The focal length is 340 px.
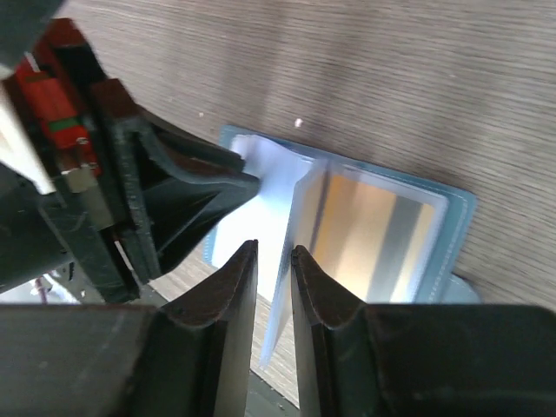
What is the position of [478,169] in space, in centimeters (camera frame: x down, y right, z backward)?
(-1.7, 8.8, -15.0)

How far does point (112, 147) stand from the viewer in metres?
0.10

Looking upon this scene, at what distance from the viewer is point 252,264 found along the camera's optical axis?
4.70 inches

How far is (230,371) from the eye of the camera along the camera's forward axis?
7.3 cm

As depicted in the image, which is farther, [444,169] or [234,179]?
[234,179]

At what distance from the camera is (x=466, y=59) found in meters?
0.14

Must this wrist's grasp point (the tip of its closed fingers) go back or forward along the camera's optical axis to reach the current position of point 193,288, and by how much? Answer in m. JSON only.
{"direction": "back", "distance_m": 0.057}

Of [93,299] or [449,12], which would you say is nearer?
[449,12]

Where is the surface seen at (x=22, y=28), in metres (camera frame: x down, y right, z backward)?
(-0.036, -0.052, -0.068)

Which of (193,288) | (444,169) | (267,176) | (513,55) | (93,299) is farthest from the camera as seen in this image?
(93,299)

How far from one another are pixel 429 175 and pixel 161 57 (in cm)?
20.6

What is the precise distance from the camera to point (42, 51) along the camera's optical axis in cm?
10.4

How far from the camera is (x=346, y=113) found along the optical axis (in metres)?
0.18

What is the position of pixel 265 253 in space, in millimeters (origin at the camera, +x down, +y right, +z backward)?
(29, -9, -216)

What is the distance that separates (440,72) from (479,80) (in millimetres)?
16

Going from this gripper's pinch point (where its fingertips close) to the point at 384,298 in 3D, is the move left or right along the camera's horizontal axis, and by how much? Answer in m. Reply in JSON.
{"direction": "right", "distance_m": 0.058}

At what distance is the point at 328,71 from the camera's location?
0.18m

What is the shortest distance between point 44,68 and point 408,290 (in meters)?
0.17

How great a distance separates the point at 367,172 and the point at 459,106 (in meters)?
0.05

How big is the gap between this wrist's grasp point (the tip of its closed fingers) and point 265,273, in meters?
0.07

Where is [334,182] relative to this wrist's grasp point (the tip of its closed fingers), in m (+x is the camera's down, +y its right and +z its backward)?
(-0.031, 0.032, -0.032)

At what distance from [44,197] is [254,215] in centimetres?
13.5

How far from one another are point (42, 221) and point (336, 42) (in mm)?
154

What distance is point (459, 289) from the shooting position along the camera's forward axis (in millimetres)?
162

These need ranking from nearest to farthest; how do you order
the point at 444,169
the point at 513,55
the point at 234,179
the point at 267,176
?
the point at 513,55 < the point at 444,169 < the point at 234,179 < the point at 267,176

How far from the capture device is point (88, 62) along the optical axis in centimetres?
11.6

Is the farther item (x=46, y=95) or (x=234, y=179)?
(x=234, y=179)
